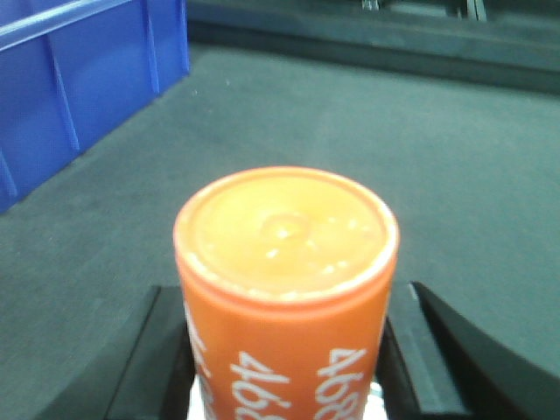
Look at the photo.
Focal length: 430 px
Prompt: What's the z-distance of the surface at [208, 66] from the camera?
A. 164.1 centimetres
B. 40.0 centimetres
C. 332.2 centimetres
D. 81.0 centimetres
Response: D

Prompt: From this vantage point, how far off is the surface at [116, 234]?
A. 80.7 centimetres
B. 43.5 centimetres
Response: B

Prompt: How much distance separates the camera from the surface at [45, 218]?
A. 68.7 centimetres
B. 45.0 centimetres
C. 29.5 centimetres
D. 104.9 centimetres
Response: B

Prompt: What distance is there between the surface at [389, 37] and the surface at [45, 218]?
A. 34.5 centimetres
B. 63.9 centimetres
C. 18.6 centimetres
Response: B

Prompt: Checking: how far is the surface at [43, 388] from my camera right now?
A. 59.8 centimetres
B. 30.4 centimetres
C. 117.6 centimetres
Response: B

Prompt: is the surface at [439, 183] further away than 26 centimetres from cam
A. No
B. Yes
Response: B

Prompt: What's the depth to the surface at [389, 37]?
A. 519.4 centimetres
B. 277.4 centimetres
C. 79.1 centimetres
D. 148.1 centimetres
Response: C

